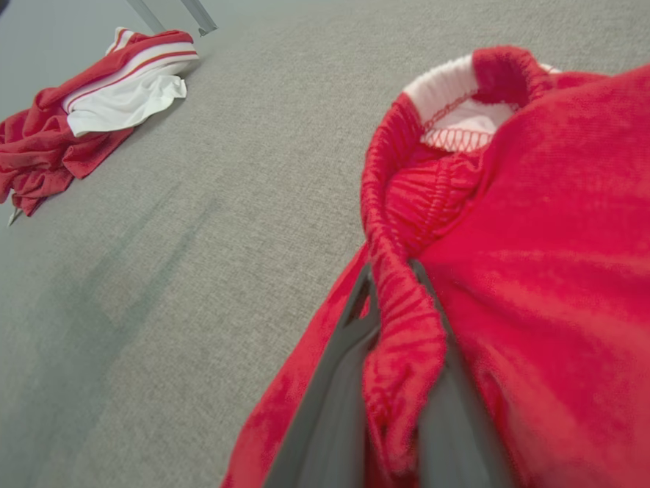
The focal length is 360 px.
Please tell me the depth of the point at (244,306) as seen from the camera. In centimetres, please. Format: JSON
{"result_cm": 16}
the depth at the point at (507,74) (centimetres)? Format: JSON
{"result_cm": 11}
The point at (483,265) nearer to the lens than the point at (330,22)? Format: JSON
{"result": true}
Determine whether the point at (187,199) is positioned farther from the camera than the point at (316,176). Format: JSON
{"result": true}
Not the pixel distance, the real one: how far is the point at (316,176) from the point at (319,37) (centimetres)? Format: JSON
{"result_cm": 17}
